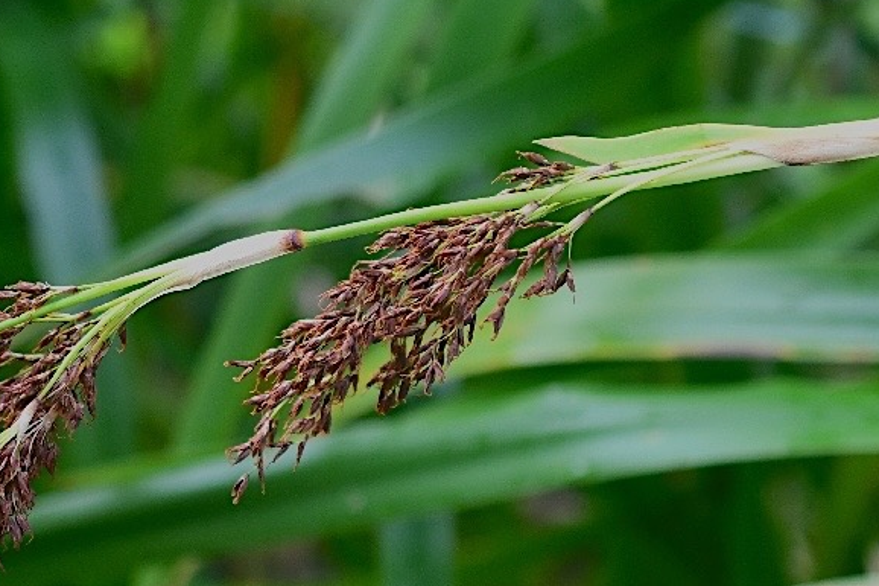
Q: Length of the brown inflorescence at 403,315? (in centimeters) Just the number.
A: 8.4
